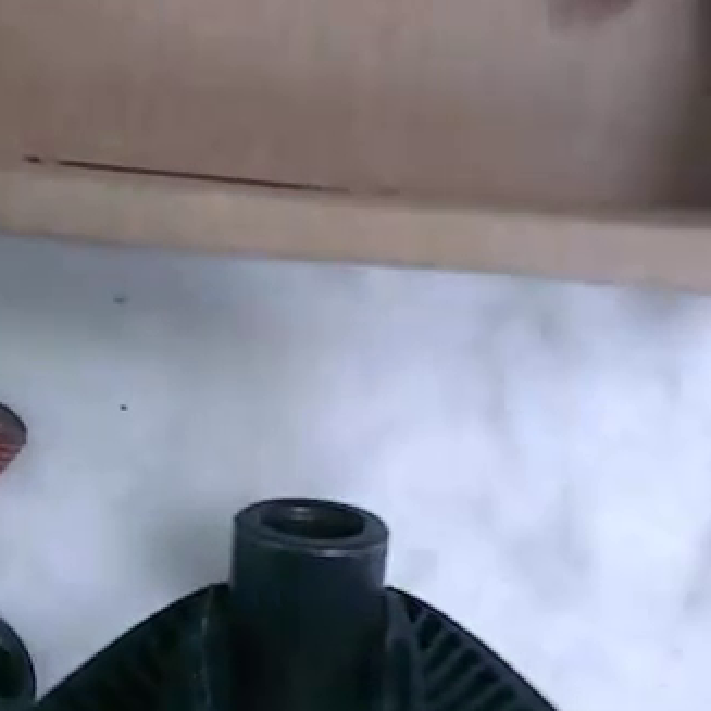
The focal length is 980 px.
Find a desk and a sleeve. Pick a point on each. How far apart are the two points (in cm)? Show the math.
Desk: pixel (657, 501), depth ≈ 13.7 cm
Sleeve: pixel (309, 707), depth ≈ 12.0 cm
Difference across the image ≈ 5.4 cm
Depth difference = 13.7 - 12.0 = 1.7 cm
Distance = √(difference across the image² + depth difference²) = √(5.4² + 1.7²) = 5.7 cm
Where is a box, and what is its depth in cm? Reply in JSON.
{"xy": [264, 220], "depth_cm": 9.0}
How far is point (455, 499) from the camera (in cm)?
14.0
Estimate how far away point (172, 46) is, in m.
0.125
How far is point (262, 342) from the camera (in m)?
0.137
